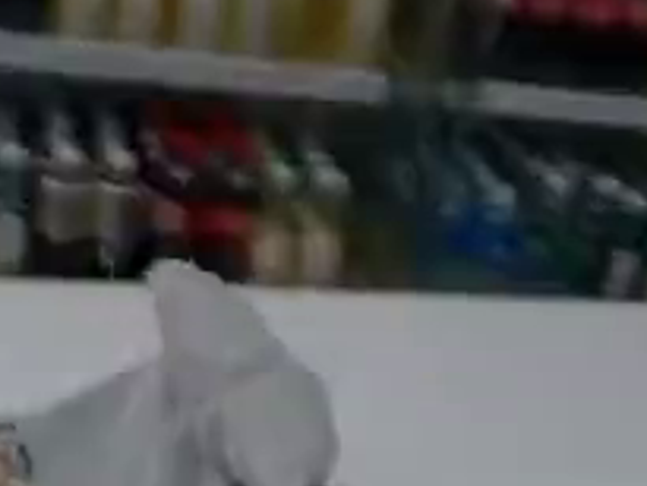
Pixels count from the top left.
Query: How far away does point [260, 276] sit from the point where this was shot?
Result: Approximately 1.43 m.
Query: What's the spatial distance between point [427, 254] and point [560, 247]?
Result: Approximately 0.25 m.
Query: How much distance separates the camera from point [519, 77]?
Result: Approximately 1.44 m.
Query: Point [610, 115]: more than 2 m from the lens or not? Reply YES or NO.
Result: NO.
